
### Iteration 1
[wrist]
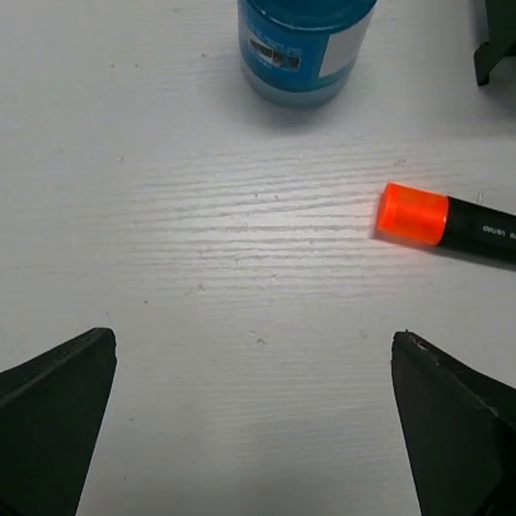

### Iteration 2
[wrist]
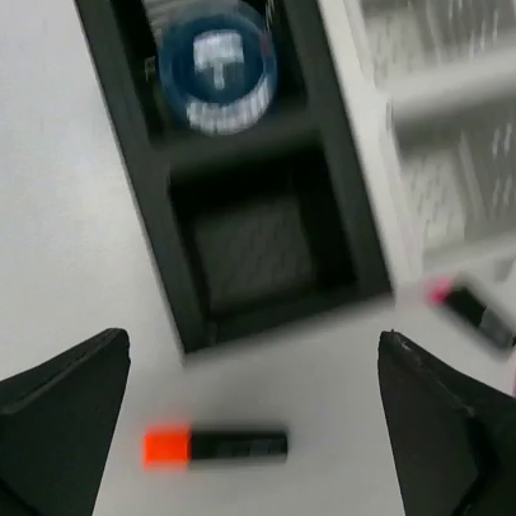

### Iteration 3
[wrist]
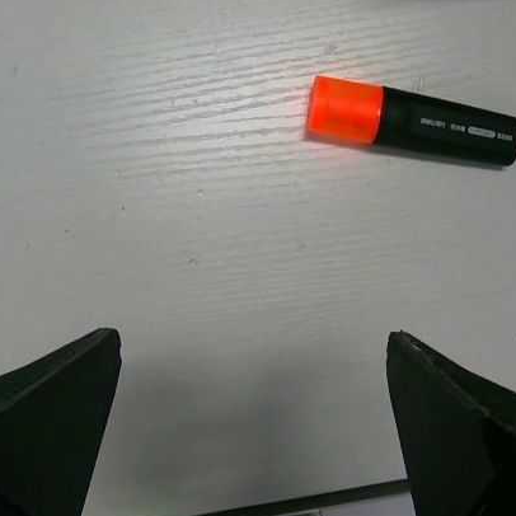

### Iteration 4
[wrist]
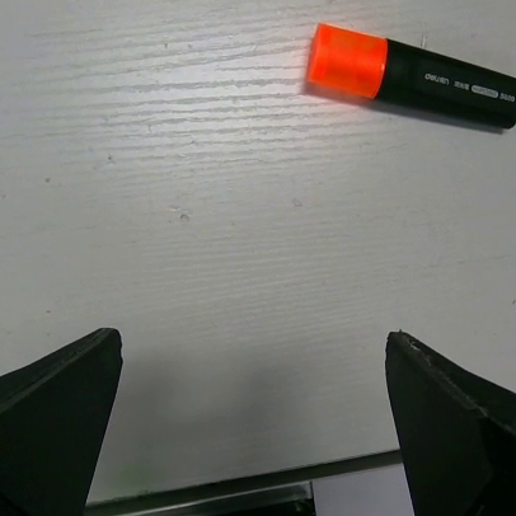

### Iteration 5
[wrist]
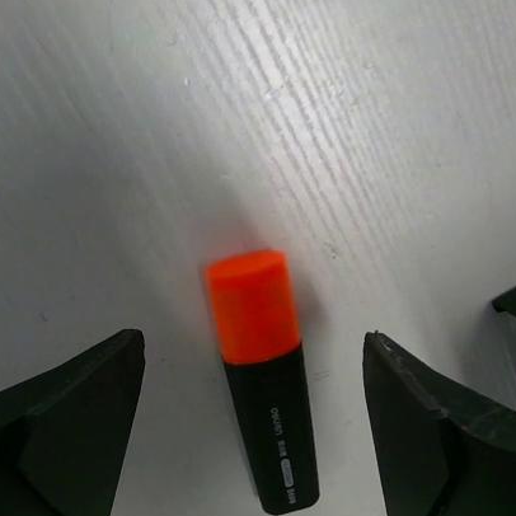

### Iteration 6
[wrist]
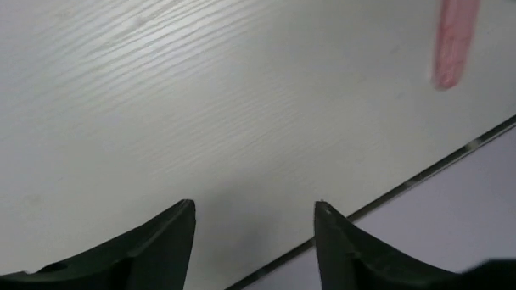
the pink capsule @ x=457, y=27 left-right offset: right by 15.4 cm
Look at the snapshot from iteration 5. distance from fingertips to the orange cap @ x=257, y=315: 1.0 cm
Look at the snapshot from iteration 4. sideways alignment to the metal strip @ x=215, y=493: left by 2.2 cm
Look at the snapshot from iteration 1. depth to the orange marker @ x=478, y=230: 25.4 cm
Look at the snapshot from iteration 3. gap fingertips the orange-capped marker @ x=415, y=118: 14.6 cm
